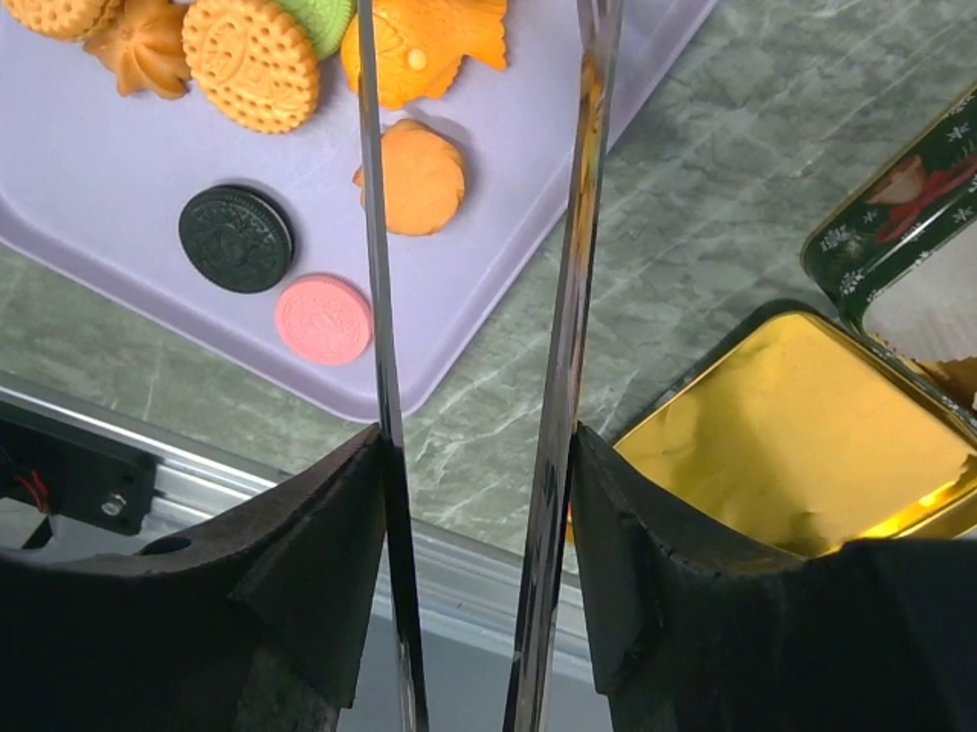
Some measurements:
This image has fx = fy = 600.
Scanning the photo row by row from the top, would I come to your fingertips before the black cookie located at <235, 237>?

no

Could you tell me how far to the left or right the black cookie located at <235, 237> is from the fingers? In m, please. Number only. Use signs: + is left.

+0.10

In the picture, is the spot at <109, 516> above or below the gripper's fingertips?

below

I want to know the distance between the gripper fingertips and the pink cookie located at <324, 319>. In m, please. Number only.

0.15

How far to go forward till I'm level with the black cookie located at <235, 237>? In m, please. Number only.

0.11

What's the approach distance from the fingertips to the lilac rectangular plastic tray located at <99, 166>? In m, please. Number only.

0.14

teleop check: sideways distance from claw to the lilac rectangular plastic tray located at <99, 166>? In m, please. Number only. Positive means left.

+0.16

